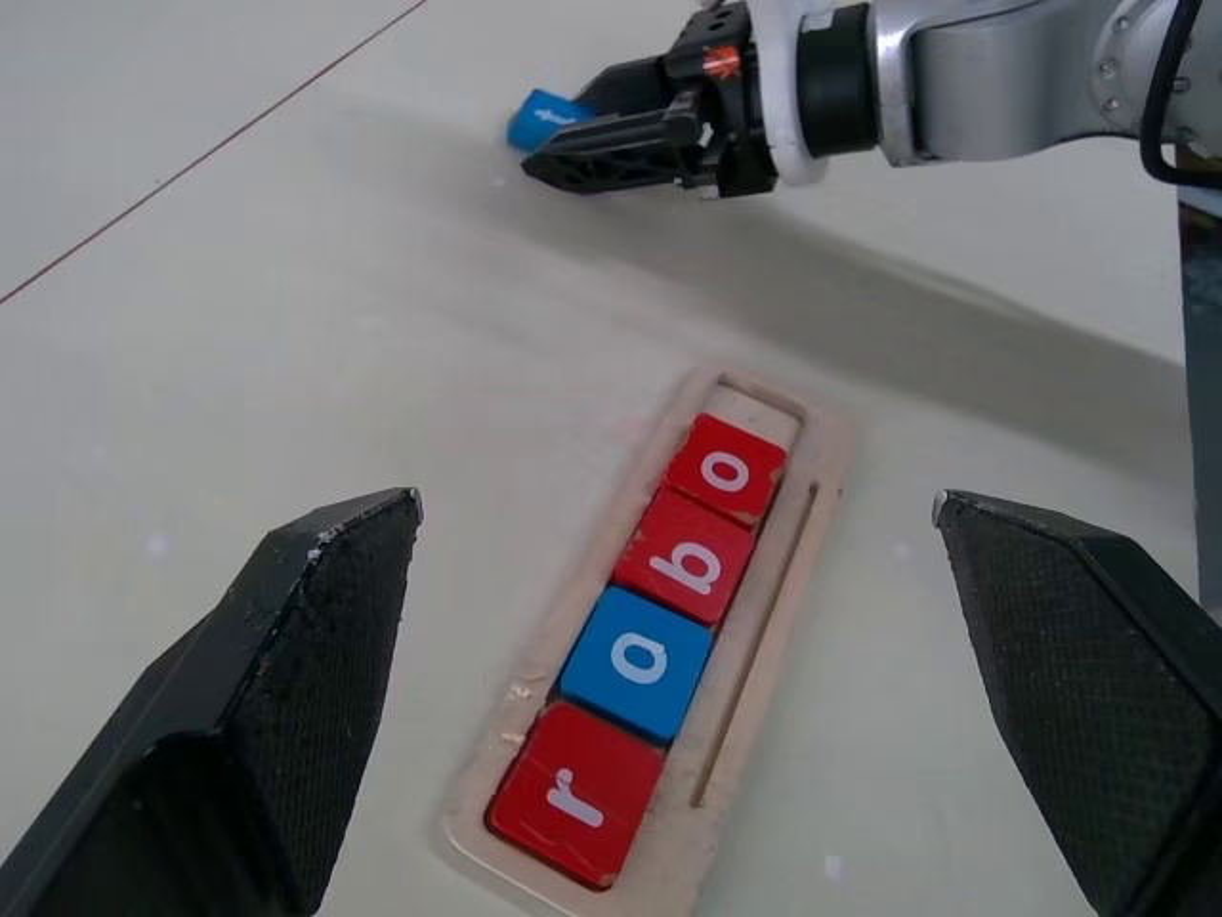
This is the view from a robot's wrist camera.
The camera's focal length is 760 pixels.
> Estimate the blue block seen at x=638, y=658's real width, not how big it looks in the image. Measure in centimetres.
3.1 cm
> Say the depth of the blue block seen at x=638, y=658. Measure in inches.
7.5 in
